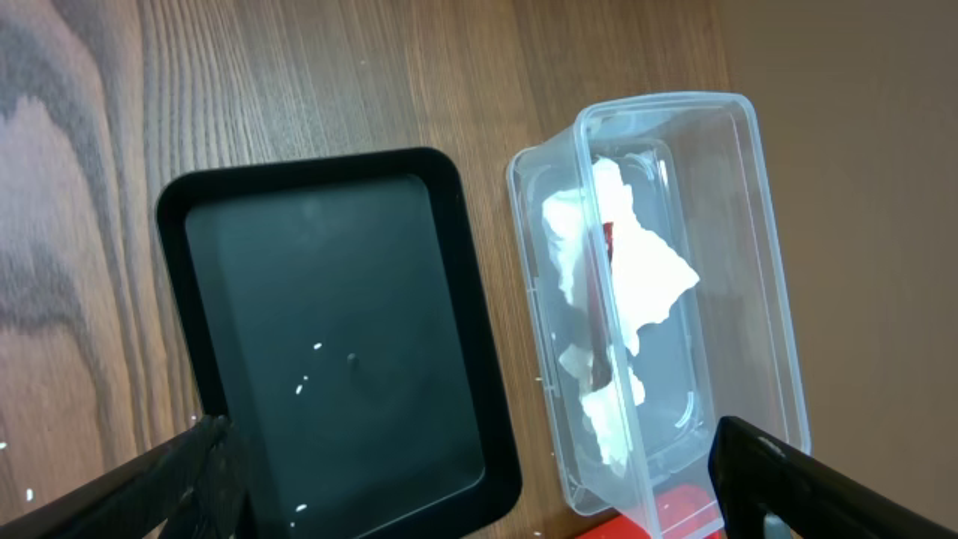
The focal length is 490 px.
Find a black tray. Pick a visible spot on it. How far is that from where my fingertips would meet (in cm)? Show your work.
Where the fingertips would meet: pixel (474, 442), depth ≈ 9.5 cm
Black tray: pixel (318, 247), depth ≈ 33.9 cm
Ahead = object depth − fingertip depth = 33.9 − 9.5 = 24.4 cm
Right of the fingertips ≈ -11.2 cm
Down from the fingertips ≈ -5.0 cm
Straight-line distance = √(ahead² + right² + down²) = √(24.4² + (-11.2)² + (-5.0)²) = 27.3 cm
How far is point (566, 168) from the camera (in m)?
0.34
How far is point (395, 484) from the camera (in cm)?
35.5
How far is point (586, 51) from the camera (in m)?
0.46
